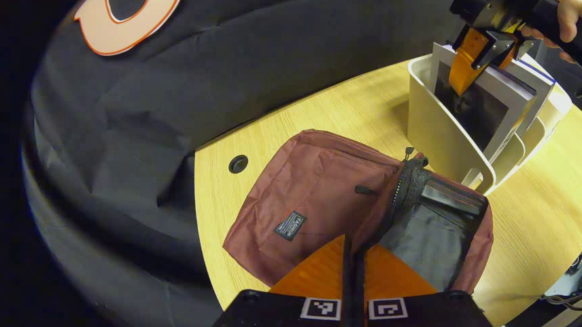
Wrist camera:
Pixel (302, 180) nearer to the lens than pixel (180, 155)? (Y/N)
Y
I'm wondering how far the open schoolbag at (326, 204) is from pixel (249, 66). Give it in mm.
~335 mm
How do pixel (388, 148) and the open schoolbag at (326, 204) compare, which is closer to the camera?
the open schoolbag at (326, 204)
Tell me which of pixel (269, 30) and pixel (389, 131) is more distant from the lens.
pixel (389, 131)
Which is closest to the camera between pixel (249, 66) and pixel (504, 162)?
pixel (504, 162)
Measure how far pixel (302, 180) and pixel (504, 162) are from each other. Give it in mm.
~299 mm
